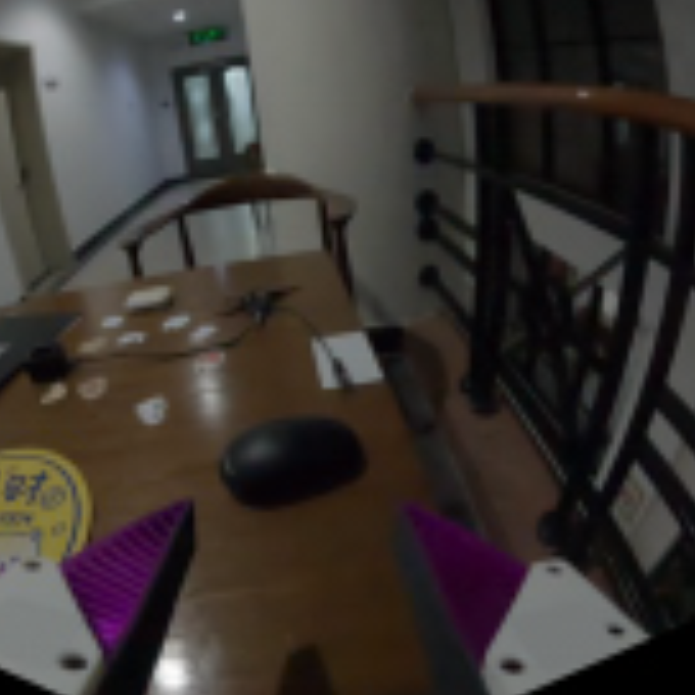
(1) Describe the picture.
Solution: A gripper reaches over a wooden table with a few small items on it, beside a metal railing, with a chair and a hallway behind.
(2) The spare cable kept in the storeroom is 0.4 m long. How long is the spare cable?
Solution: 0.4 m
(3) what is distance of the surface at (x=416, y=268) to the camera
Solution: Approximately 169.9 centimetres.
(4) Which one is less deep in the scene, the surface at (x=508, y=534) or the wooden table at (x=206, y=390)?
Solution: The wooden table at (x=206, y=390).
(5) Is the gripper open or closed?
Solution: It is open.
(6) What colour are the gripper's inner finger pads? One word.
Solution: Purple
